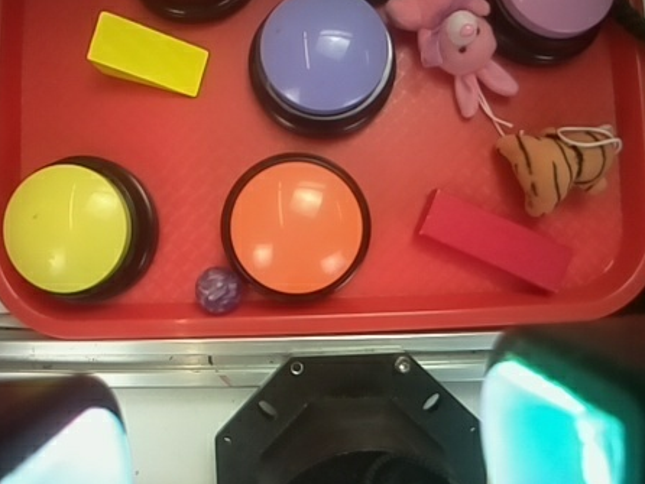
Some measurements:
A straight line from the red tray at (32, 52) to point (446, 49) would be 26.0 centimetres long.
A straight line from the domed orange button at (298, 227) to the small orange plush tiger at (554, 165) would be 14.4 centimetres long.
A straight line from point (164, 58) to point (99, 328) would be 16.5 centimetres long.
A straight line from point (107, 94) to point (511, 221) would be 25.9 centimetres long.
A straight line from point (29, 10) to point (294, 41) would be 18.4 centimetres long.
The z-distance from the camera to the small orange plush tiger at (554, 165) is 25.9 centimetres.
